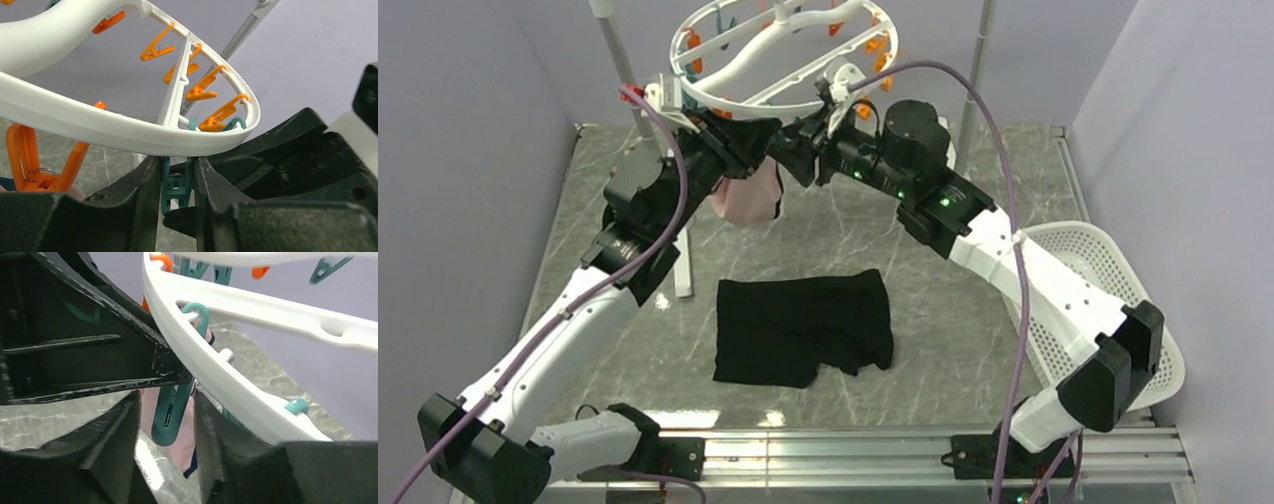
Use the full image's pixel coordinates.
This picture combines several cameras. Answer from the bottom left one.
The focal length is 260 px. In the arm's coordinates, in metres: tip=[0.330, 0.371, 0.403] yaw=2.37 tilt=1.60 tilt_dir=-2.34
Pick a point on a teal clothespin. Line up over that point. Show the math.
Teal clothespin: pixel (171, 413)
Going straight down, the gripper lands at: (165, 397)
Error right in the image ≈ 0.003 m
Error up in the image ≈ -0.012 m
Image right, in the arm's axes = (cos(yaw), sin(yaw)) = (cos(2.37), sin(2.37)) = (-0.717, 0.697)
Image up, in the arm's axes = (-sin(yaw), cos(yaw)) = (-0.697, -0.717)
Move = error right · image right + error up · image up = 0.003 · (-0.717, 0.697) + (-0.012) · (-0.697, -0.717) = (0.006, 0.011) m
Goal = tip + move = (0.330, 0.371) + (0.006, 0.011) = (0.336, 0.382) m
Length of the move = √(0.006² + 0.011²) = 0.013 m
Already lined up (within 0.02 m)? 0.013 < 0.02, so yes
